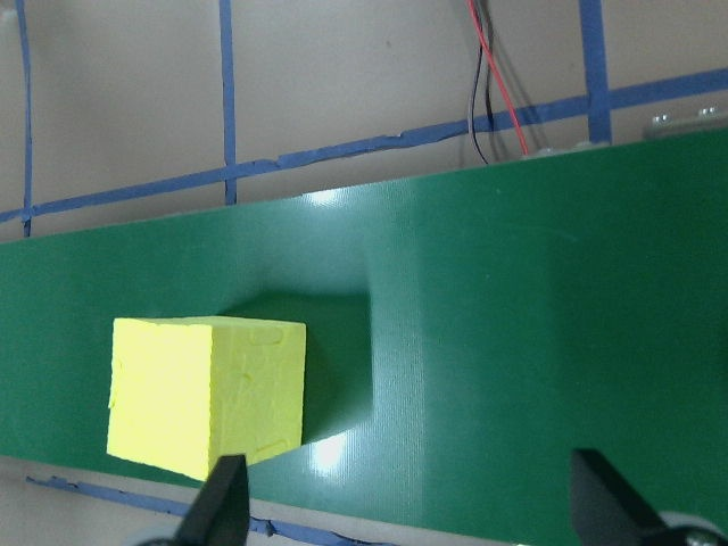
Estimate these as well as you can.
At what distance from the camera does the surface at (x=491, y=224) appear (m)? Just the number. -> 0.217
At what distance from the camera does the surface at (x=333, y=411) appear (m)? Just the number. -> 0.248
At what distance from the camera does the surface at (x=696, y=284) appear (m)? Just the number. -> 0.185
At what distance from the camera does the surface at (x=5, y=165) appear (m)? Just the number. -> 0.508
